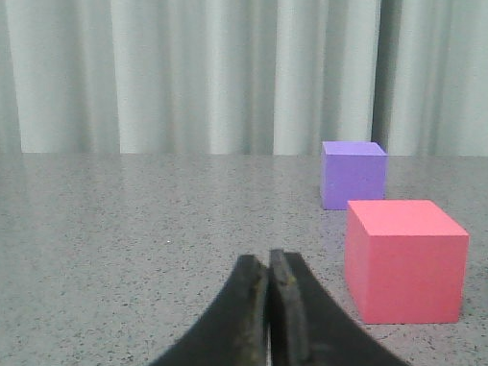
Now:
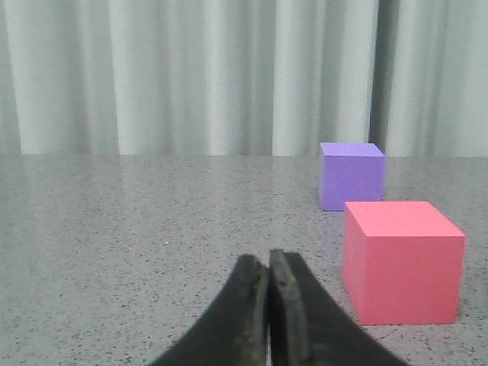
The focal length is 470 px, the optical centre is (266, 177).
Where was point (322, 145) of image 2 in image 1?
[324, 144]
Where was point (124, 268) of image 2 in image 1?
[126, 267]
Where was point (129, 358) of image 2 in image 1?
[131, 357]
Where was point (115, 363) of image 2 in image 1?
[117, 362]
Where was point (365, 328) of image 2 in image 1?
[368, 327]
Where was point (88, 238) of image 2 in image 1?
[90, 237]
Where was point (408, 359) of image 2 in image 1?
[411, 359]
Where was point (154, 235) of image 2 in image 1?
[155, 234]
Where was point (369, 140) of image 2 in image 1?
[371, 140]
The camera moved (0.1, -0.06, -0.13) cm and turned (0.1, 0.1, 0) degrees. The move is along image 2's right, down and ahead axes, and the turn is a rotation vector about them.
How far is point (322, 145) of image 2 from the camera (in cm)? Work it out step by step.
Match in image 1: (324, 144)
Lens distortion: small
Corrected for the turn = (324, 144) rotated by (-0.1, -0.1, 0) degrees = (323, 145)
Shift in x = 323 − 322 = 1 px, too small to triangulate
Estimated depth ≈ 51.3 cm
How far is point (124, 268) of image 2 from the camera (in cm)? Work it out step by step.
Match in image 1: (126, 267)
Lens distortion: small
Corrected for the turn = (126, 267) rotated by (-0.1, -0.1, 0) degrees = (125, 268)
Shift in x = 125 − 124 = 1 px, too small to triangulate
Estimated depth ≈ 36.4 cm
